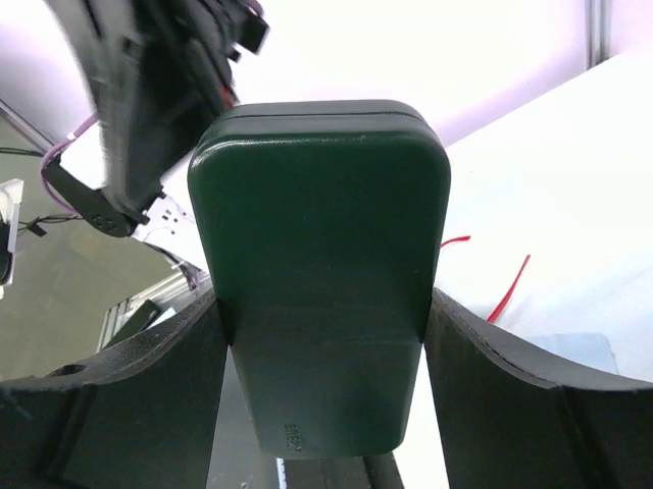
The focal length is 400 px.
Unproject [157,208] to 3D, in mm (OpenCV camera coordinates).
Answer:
(-236, -53, 540)

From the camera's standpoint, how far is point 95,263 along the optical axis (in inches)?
50.53

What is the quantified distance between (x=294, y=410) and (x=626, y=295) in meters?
0.532

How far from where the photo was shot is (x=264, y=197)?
0.354ft

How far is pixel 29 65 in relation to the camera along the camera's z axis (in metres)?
0.650

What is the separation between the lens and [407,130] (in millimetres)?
102

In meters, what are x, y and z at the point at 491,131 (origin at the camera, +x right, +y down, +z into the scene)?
(0.333, -0.240, 0.826)

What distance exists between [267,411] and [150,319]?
90.1 centimetres

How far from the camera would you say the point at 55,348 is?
1477 mm

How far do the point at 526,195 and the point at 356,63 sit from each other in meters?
0.396

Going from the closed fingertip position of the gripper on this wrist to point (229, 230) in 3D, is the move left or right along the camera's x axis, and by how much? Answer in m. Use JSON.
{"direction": "left", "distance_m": 0.028}

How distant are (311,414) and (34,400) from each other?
0.126m

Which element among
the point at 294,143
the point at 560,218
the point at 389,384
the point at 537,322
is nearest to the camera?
the point at 294,143

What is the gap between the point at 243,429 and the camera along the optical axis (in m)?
0.651

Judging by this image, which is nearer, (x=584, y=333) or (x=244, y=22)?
(x=244, y=22)

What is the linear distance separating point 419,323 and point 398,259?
2.8 centimetres

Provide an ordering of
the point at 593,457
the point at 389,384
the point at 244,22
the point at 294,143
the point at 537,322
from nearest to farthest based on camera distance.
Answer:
1. the point at 593,457
2. the point at 294,143
3. the point at 389,384
4. the point at 244,22
5. the point at 537,322

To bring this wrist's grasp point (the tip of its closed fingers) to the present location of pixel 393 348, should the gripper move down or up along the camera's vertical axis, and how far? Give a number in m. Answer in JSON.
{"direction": "down", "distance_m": 0.019}

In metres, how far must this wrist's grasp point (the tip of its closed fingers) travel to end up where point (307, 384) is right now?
0.036

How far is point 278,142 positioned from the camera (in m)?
0.101

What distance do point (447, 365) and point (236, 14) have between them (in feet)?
0.978

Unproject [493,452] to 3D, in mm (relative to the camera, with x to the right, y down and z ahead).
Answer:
(32, 41, 78)

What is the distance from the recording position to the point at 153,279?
3.868 feet

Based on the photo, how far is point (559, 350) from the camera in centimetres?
50.8

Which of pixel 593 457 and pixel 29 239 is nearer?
pixel 593 457

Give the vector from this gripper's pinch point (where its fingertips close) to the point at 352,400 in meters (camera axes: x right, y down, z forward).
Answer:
(0.010, 0.043, 0.005)

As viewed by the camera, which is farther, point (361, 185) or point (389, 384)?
point (389, 384)
